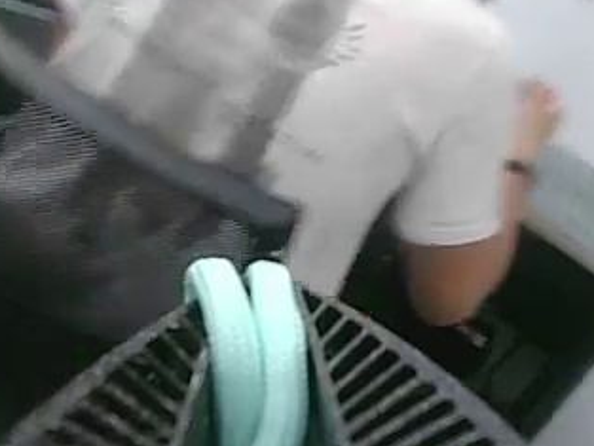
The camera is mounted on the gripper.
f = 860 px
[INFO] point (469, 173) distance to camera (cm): 73.3
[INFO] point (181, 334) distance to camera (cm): 12.2
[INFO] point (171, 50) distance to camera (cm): 74.0
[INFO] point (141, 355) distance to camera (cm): 11.3
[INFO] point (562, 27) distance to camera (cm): 193.8
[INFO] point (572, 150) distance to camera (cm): 199.7
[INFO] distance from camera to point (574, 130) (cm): 197.9
